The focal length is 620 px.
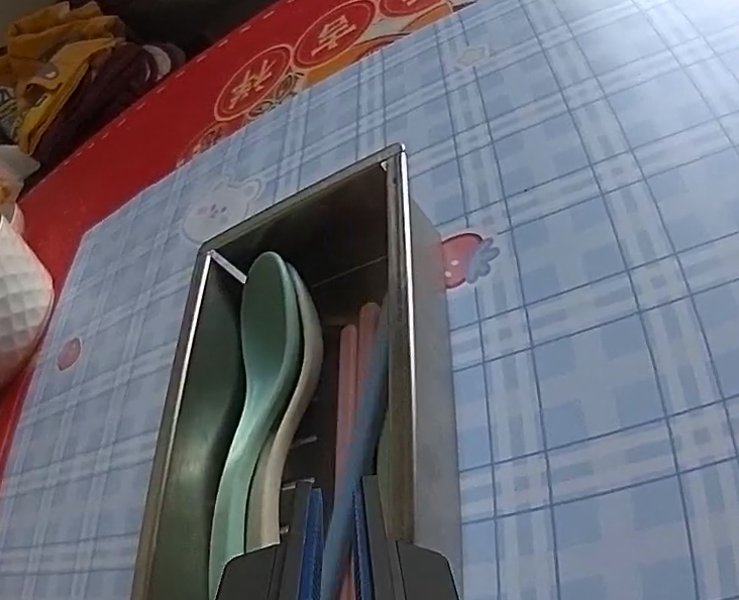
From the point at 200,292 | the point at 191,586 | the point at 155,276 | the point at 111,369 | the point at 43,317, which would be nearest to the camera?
the point at 191,586

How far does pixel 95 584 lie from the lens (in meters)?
0.232

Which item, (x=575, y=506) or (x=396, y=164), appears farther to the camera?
(x=396, y=164)

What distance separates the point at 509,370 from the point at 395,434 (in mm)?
55

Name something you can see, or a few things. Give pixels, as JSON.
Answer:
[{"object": "blue chopstick", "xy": [365, 415]}, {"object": "metal tray", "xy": [426, 332]}]

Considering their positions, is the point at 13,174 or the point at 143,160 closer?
the point at 143,160

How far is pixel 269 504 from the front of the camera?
17.9 centimetres

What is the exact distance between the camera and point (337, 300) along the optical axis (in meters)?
0.239

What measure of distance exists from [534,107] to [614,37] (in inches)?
2.08

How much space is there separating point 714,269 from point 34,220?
636mm

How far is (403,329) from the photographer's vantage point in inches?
6.34

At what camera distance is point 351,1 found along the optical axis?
1.386ft

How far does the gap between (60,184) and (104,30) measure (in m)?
0.374

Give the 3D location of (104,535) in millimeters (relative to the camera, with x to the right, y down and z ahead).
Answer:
(-118, 104, 246)

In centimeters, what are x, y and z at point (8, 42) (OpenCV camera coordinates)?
(-57.6, -43.5, 83.3)

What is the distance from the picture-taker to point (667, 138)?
0.196m

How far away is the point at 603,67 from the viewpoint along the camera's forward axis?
234mm

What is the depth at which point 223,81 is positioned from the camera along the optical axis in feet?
1.552
